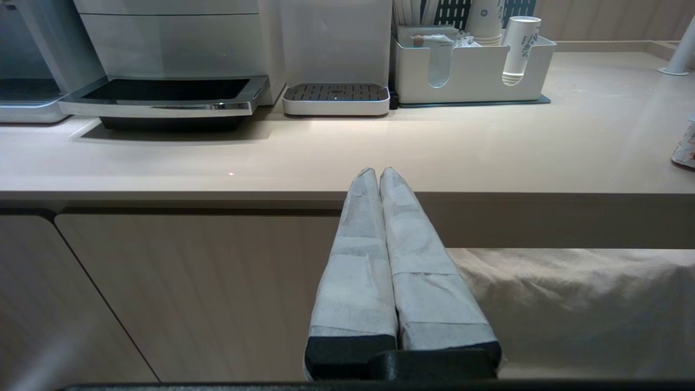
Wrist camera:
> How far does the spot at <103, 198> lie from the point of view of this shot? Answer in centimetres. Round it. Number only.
46
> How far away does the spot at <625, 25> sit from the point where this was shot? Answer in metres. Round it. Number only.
0.95
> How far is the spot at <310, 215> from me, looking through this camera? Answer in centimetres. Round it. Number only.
46
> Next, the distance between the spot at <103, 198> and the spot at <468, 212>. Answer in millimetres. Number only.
468
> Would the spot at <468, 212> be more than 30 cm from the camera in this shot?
Yes
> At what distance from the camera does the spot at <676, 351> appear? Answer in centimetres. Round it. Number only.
71
